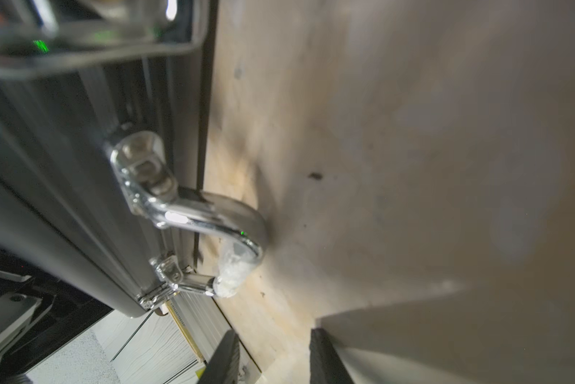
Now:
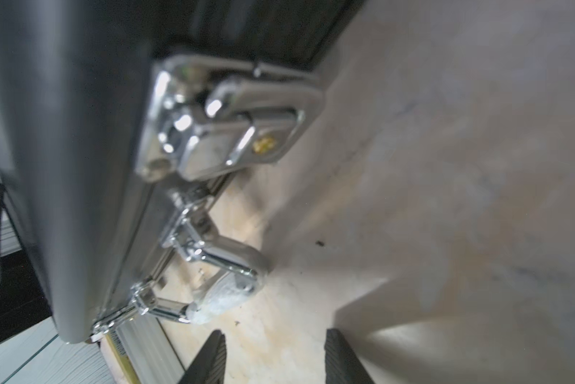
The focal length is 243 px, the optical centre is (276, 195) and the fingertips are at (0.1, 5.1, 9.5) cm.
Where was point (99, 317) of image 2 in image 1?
[140, 294]
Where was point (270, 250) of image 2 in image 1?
[266, 203]
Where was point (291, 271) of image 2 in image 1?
[294, 225]
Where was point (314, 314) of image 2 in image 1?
[330, 279]
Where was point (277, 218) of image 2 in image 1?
[263, 155]
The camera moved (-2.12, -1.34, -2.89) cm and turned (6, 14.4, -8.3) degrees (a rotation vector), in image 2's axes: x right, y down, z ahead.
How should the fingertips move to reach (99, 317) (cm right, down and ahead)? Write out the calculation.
In image 1: (140, 294)
Lens distortion: small
Corrected for the turn = (140, 294) rotated by (-6, -14.4, 8.3) degrees = (13, 319)
Disparity in x = 13 − 99 = -86 px
Pixels from centre = 13 − 276 = -263 px
Depth = (focal length × move right − pixels from centre × move ahead) ÷ disparity = (243 × (-2.12) − (-263) × (-2.89)) ÷ (-86) = (-515.16 − 760.07) ÷ (-86) = -1275.23 ÷ (-86) = 14.8 cm
Right of the camera ≈ -10.8 cm
Down from the camera ≈ 6.9 cm
Offset = (right, down, depth) − fingertips = (-10.8, 6.9, 14.8) − (0.1, 5.1, 9.5) = (-10.9, 1.8, 5.3) cm
If I closed now, would that point be between the fingertips? no
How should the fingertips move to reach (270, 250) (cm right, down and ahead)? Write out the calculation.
In image 1: (266, 203)
Lens distortion: small
Corrected for the turn = (266, 203) rotated by (-6, -14.4, 8.3) degrees = (200, 223)
Disparity in x = 200 − 270 = -70 px
Pixels from centre = 200 − 276 = -76 px
Depth = (focal length × move right − pixels from centre × move ahead) ÷ disparity = (243 × (-2.12) − (-76) × (-2.89)) ÷ (-70) = (-515.16 − 219.64) ÷ (-70) = -734.8 ÷ (-70) = 10.5 cm
Right of the camera ≈ -0.3 cm
Down from the camera ≈ 2.2 cm
Offset = (right, down, depth) − fingertips = (-0.3, 2.2, 10.5) − (0.1, 5.1, 9.5) = (-0.4, -2.9, 1.0) cm
If I closed now, would that point be between the fingertips? no
